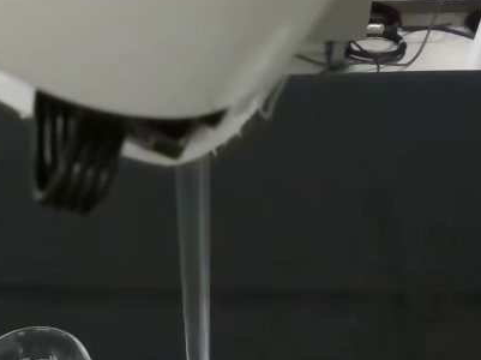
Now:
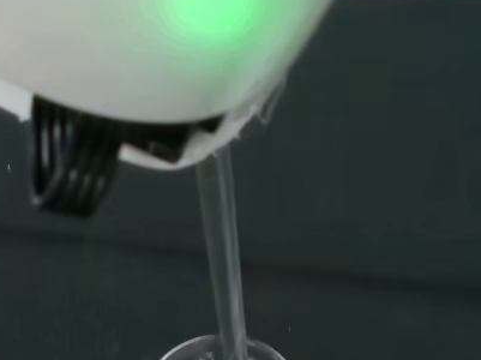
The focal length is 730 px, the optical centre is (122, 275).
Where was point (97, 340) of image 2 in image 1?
out of view
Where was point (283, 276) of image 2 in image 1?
[86, 300]
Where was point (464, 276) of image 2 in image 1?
[216, 286]
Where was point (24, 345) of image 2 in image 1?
out of view
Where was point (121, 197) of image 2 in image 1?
out of view
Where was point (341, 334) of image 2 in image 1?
[131, 337]
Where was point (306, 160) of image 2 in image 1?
[99, 213]
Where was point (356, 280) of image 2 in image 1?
[141, 297]
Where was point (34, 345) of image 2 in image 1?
out of view
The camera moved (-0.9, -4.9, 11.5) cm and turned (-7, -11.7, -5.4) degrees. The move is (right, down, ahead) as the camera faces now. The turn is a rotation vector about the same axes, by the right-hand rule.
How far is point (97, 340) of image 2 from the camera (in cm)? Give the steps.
Match in image 1: out of view, so can't triangulate
Depth by eye ≈ 45.1 cm
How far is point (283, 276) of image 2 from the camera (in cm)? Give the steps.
Match in image 1: (86, 300)
Lens distortion: small
With the camera's turn undone = (86, 300) rotated by (7, 11.7, 5.4) degrees = (238, 214)
Shift in y = 214 − 276 = -62 px
Pixels from centre = 214 − 275 = -61 px
Depth = (focal length × move down − pixels from centre × move ahead) / shift = (730 × (-4.9) − (-61) × 11.5) / (-62) = (-3577 − (-701.5)) / (-62) = -2875.5 / (-62) = 46.4 cm
